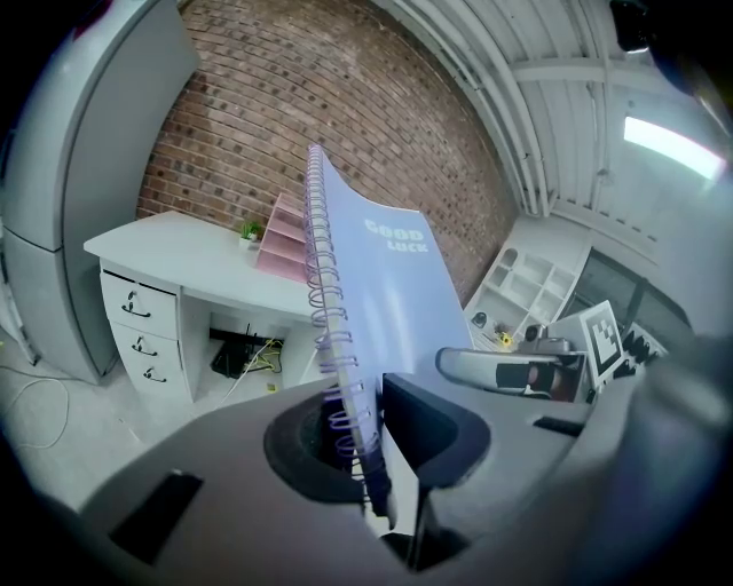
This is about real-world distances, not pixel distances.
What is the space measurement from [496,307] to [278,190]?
251.6 centimetres

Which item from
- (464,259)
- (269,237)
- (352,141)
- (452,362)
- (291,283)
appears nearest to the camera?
(452,362)

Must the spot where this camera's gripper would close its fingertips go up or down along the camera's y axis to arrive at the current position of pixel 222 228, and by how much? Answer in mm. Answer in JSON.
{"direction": "up", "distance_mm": 375}

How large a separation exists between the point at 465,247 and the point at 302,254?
1.721 m

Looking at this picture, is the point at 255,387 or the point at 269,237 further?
the point at 255,387

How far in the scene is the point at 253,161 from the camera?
64.3 centimetres

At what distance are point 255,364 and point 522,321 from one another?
8.390ft

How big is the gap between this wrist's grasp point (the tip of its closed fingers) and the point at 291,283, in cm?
60.2

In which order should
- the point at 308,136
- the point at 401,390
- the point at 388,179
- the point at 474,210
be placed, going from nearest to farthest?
the point at 401,390, the point at 308,136, the point at 388,179, the point at 474,210

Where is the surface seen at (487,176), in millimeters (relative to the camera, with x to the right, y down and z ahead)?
(1210, -1161, 1372)

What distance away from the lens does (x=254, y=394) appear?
0.781m

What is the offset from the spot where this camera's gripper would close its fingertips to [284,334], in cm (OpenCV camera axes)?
(-59.4, 26.0, 99.9)

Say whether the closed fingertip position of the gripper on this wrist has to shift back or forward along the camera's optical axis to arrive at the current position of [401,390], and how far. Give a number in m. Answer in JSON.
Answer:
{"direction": "back", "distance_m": 0.025}

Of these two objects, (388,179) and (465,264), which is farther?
(465,264)

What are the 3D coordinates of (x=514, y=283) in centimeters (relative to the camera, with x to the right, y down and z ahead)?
(184.9, -8.4, 180.7)

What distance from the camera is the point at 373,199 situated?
1.035 m

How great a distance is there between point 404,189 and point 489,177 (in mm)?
1148

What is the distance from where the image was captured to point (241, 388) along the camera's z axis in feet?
2.484

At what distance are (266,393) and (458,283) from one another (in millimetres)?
2168

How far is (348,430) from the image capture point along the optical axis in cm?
7.1

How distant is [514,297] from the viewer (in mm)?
1760

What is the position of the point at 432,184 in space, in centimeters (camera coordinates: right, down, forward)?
(48.6, -80.9, 116.2)

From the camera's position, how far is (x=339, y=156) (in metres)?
0.814

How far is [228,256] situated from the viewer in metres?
0.537

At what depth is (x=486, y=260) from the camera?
6.811 feet

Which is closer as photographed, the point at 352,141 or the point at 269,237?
the point at 269,237

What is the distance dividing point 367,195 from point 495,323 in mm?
2072
